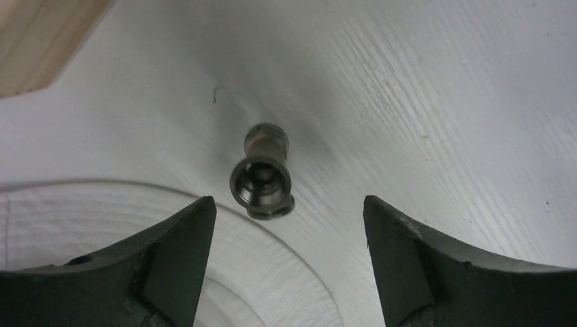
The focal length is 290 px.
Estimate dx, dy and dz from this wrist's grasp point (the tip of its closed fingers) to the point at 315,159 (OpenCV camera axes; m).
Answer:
(0.015, -0.021, 0.024)

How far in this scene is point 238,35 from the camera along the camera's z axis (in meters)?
0.147

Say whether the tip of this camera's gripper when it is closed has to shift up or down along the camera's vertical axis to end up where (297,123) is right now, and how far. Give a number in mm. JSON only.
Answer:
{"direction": "up", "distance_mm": 41}

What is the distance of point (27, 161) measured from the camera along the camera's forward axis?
0.567 ft

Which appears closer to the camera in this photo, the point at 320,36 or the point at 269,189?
the point at 269,189

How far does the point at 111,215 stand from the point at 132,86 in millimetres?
80

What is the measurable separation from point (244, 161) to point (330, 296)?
144 mm

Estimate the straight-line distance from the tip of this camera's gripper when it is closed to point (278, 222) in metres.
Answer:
0.046

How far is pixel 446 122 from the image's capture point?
16.5cm

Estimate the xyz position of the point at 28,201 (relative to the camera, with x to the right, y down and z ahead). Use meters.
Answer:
(-0.159, 0.023, 0.175)

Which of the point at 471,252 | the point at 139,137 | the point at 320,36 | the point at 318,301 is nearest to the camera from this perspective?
the point at 471,252

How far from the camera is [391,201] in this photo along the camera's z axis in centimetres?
18.5

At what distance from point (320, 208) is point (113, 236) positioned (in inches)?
5.08

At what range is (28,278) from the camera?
4.4 centimetres

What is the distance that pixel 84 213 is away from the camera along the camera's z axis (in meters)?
0.177

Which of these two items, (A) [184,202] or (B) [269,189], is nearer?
(B) [269,189]

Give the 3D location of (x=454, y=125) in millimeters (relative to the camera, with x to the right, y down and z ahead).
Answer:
(91, -22, 165)

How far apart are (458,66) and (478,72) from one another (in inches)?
0.46

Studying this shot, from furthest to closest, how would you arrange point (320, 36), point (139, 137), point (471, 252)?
point (139, 137)
point (320, 36)
point (471, 252)

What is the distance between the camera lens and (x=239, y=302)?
205 millimetres

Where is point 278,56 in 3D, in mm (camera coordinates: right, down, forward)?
(-7, -56, 151)

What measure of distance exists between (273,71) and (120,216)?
5.03 inches

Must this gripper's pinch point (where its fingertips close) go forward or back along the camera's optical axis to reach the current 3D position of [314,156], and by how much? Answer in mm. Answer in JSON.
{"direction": "forward", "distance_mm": 23}

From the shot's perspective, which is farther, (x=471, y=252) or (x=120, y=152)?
(x=120, y=152)

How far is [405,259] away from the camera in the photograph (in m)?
0.094

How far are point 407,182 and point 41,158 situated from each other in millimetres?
220

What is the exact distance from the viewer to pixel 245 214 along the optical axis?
18.8cm
